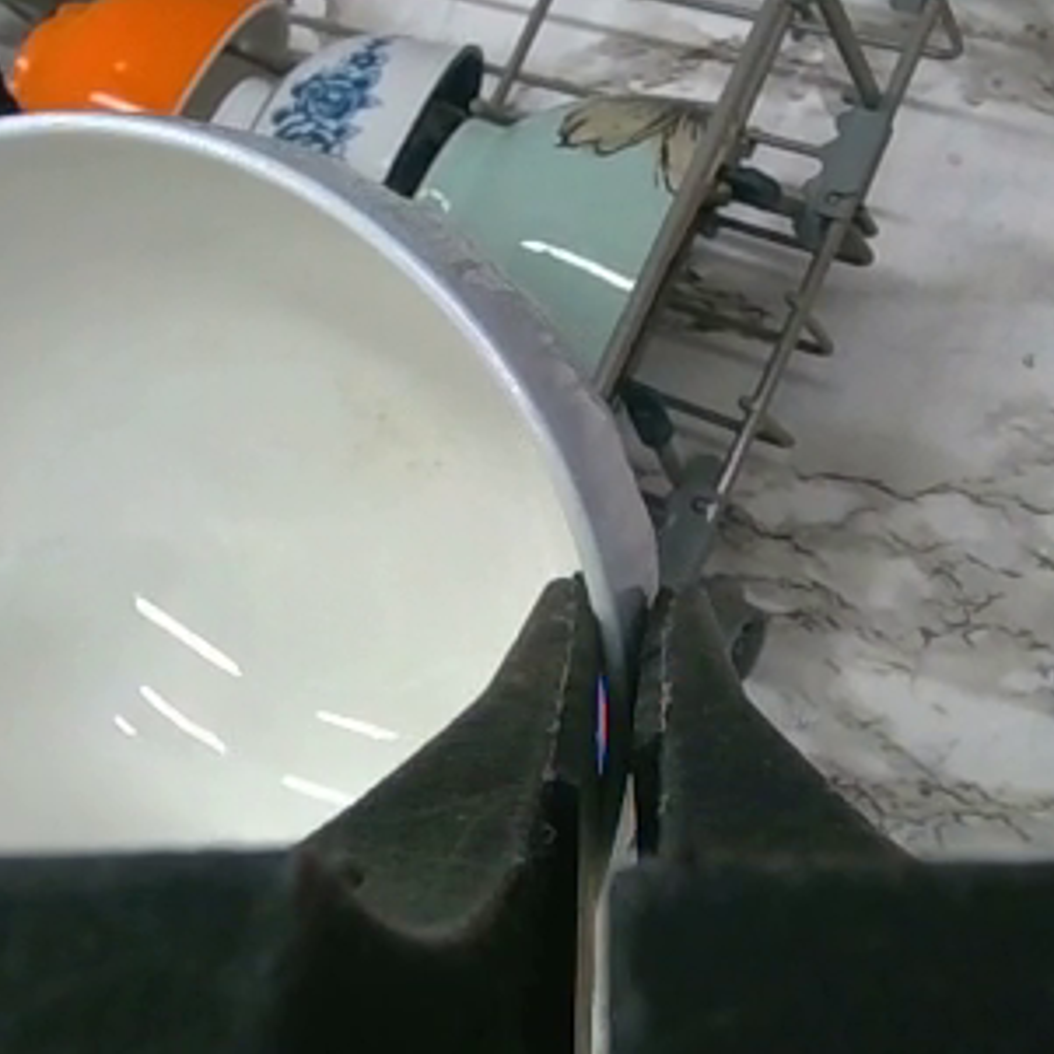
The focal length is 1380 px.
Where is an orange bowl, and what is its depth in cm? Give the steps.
Location: (138, 47)
Edges: (22, 49), (285, 49)
Size in the image = 285 − 22 = 263 px
True size ≈ 7.8 cm
Distance = focal length × true size ÷ size in the image = 1380 × 7.8 ÷ 263 = 40.9 cm
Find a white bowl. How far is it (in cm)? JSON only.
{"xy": [131, 477], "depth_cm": 17.9}
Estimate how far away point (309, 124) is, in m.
0.356
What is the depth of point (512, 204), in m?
0.326
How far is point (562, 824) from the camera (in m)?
0.085
